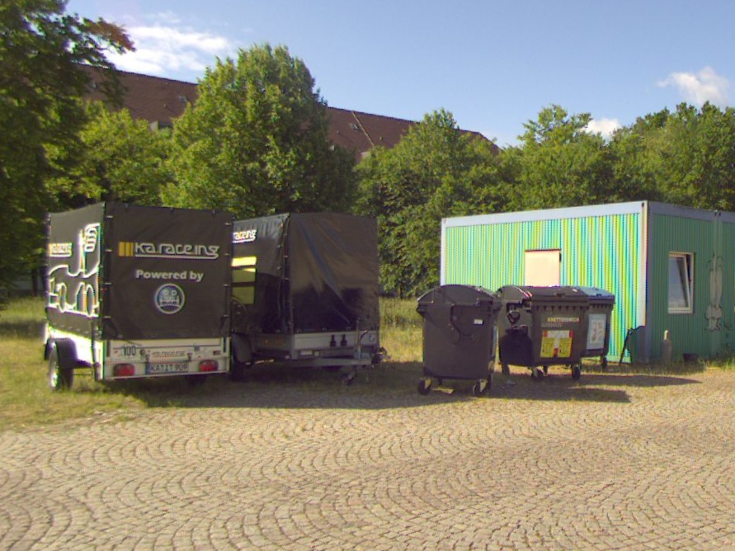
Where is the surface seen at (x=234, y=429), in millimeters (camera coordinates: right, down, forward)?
(-1273, 1450, 8198)

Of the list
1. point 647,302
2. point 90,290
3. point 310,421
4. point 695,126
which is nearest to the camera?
point 310,421

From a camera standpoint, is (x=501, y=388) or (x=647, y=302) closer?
(x=501, y=388)

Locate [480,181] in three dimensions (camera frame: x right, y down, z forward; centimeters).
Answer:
(851, -678, 6030)

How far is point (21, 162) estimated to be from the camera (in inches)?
1132

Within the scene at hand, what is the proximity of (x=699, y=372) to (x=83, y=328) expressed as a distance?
366 inches

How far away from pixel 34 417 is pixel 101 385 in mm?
2650

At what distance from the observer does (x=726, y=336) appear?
53.9 ft

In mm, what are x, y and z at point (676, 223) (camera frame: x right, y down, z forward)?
(6064, -993, 15332)

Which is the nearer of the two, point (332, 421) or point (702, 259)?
point (332, 421)

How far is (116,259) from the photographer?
1019 centimetres

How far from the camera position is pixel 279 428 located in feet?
26.9

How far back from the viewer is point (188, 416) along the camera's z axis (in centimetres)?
914

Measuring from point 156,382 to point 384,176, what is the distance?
50970 millimetres

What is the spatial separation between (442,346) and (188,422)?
11.8 ft

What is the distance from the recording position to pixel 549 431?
7969 mm

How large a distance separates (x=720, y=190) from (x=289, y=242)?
4496 cm

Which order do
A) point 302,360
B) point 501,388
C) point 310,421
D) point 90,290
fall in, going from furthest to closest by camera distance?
1. point 302,360
2. point 501,388
3. point 90,290
4. point 310,421

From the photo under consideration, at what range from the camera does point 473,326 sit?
1066 centimetres

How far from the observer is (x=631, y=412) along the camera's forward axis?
9.12 m

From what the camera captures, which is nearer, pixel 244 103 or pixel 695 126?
pixel 244 103

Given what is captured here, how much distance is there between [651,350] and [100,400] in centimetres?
972

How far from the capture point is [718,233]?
16349mm
